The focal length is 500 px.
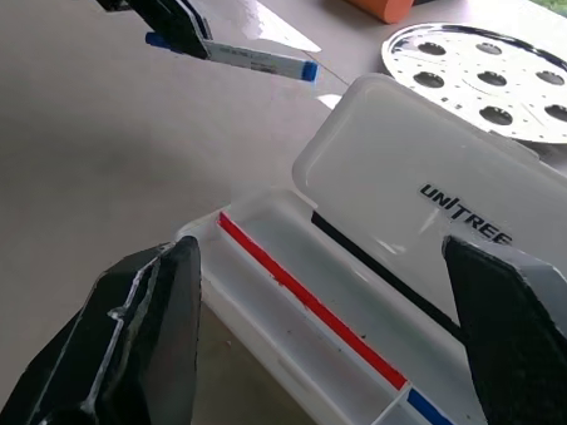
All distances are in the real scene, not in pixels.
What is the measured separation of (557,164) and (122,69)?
356 millimetres

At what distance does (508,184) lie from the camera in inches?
9.65

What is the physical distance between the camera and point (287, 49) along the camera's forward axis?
18.34 inches

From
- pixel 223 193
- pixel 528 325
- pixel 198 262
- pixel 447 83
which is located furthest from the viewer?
pixel 447 83

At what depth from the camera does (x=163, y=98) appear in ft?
1.212

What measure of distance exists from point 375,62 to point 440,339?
302mm

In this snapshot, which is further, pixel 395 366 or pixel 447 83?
pixel 447 83

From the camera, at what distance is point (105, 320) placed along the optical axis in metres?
0.066

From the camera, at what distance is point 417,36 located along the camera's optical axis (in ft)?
1.653

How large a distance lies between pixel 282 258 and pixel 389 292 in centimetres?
6.0

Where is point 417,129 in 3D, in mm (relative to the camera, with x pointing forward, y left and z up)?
(267, -71, 44)

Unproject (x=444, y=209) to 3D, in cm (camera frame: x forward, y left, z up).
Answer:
(26.0, -8.4, 0.1)

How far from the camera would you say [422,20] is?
1.805 feet

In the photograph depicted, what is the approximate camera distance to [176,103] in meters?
0.368

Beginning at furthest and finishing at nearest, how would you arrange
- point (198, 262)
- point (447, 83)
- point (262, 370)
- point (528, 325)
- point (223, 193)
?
point (447, 83), point (223, 193), point (262, 370), point (198, 262), point (528, 325)

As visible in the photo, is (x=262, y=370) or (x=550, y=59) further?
(x=550, y=59)

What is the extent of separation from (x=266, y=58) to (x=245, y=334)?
15.9 cm

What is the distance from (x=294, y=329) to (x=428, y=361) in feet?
0.218

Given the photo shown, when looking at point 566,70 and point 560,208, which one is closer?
point 560,208

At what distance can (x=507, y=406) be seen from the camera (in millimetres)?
79

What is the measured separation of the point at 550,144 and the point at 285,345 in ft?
1.005

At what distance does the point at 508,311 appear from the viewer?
78 millimetres

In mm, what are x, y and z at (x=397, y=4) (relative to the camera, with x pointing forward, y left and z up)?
(520, -120, 220)
